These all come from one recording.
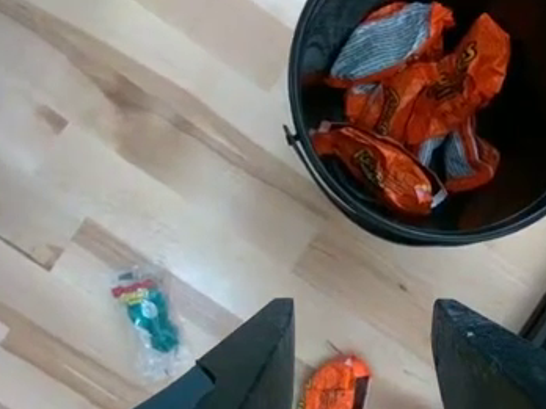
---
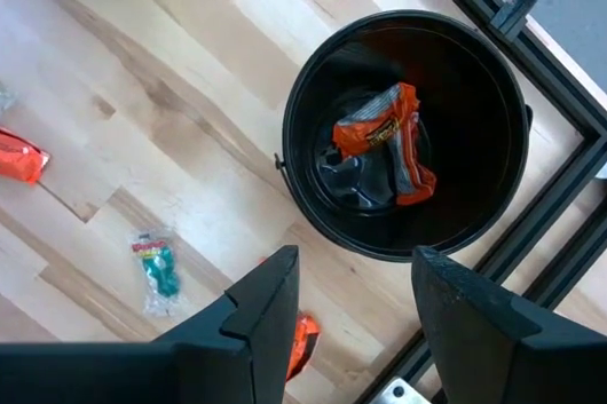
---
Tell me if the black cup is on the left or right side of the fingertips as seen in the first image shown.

right

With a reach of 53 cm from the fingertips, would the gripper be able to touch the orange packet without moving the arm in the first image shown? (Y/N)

Y

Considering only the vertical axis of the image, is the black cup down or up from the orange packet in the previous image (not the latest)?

up

